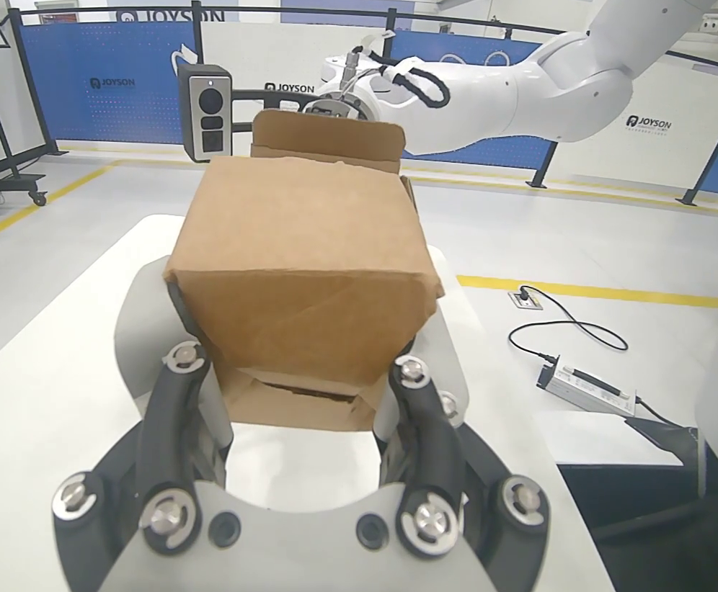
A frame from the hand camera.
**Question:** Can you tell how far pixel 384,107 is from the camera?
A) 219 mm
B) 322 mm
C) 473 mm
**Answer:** B

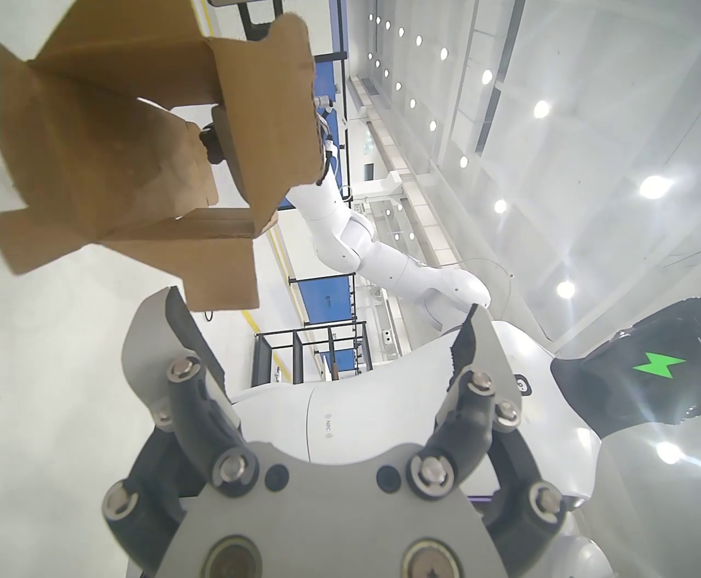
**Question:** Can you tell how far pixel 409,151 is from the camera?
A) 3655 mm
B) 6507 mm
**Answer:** B

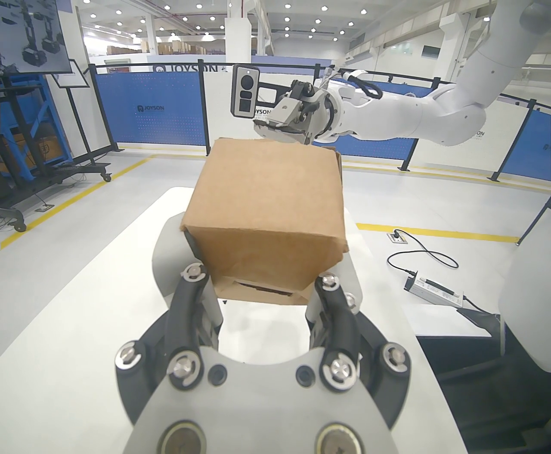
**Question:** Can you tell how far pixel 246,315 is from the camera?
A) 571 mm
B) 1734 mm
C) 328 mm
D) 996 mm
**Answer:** C

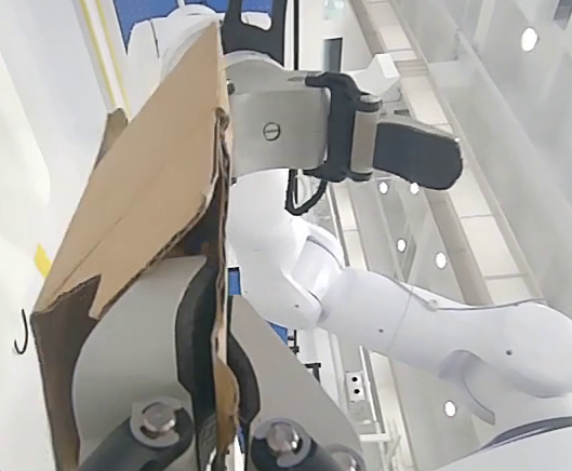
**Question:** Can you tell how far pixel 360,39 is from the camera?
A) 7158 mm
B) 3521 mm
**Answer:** A

